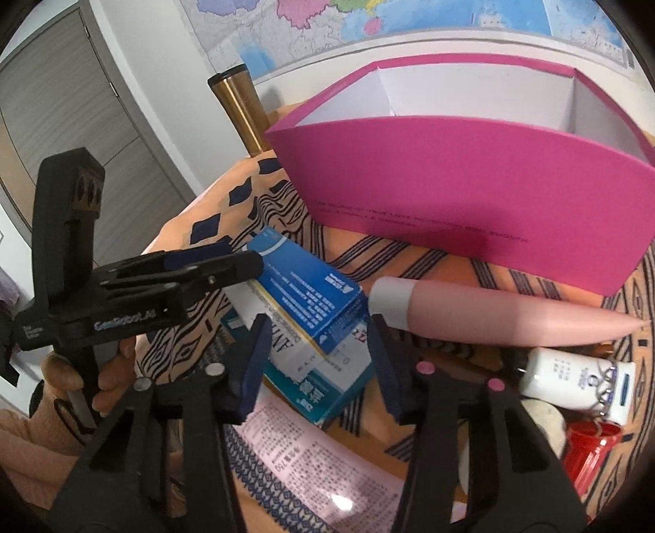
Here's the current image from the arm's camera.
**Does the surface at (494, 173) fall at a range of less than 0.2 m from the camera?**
yes

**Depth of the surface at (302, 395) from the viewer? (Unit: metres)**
0.124 m

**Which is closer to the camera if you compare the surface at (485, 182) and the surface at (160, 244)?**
the surface at (485, 182)

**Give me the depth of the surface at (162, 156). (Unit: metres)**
1.099 m

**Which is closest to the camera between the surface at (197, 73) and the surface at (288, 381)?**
the surface at (288, 381)

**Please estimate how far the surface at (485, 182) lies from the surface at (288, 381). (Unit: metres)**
0.156 m

